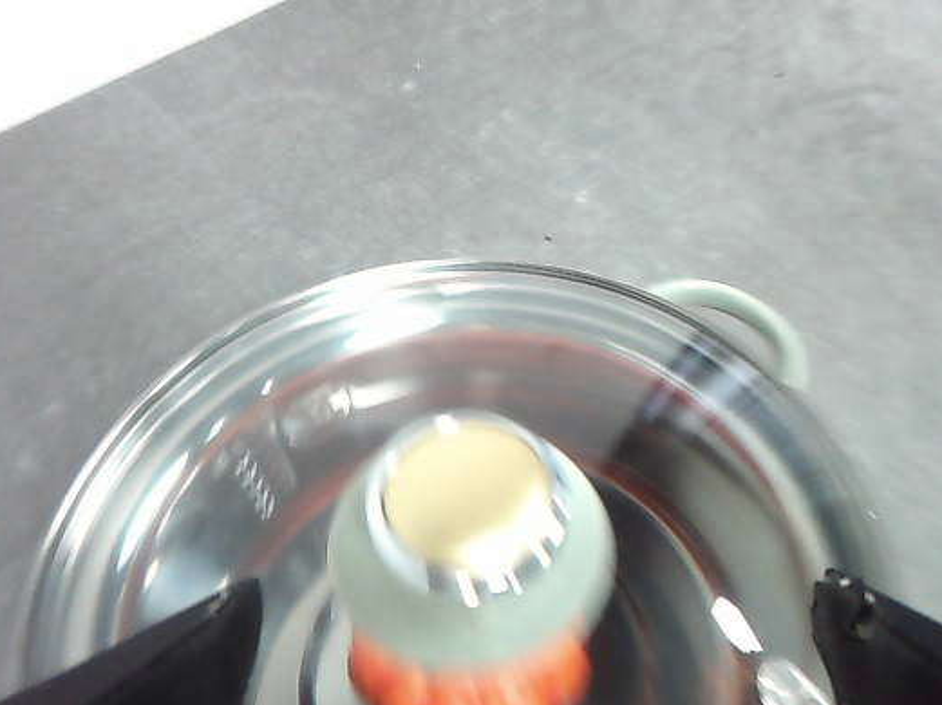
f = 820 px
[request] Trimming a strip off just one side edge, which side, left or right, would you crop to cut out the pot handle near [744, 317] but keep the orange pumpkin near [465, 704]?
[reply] right
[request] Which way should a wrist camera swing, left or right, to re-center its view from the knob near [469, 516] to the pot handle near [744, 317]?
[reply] right
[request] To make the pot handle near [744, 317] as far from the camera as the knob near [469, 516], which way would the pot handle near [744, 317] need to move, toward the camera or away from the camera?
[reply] toward the camera
